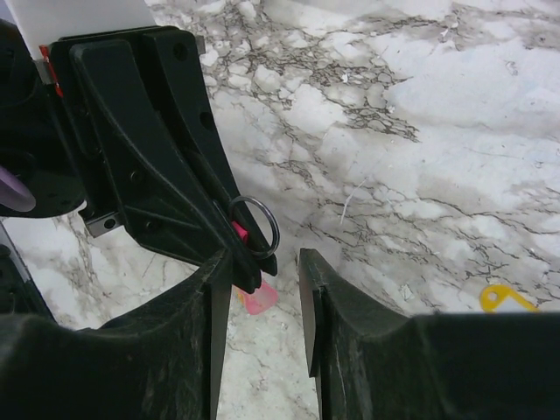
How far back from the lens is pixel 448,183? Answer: about 25.2 centimetres
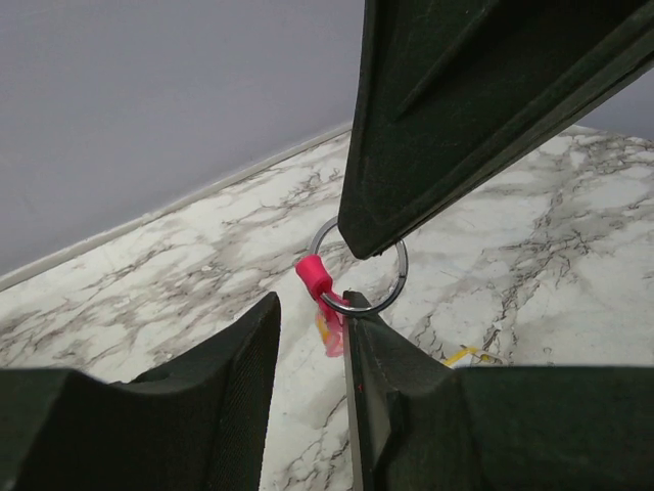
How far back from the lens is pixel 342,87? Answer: about 65.8 centimetres
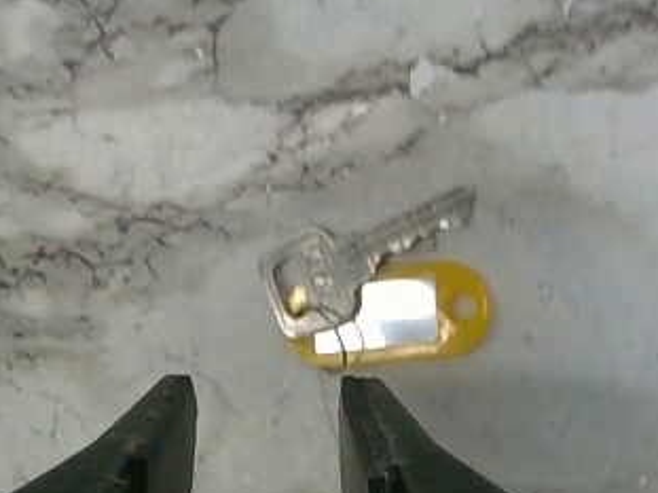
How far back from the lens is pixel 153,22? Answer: about 20.9 centimetres
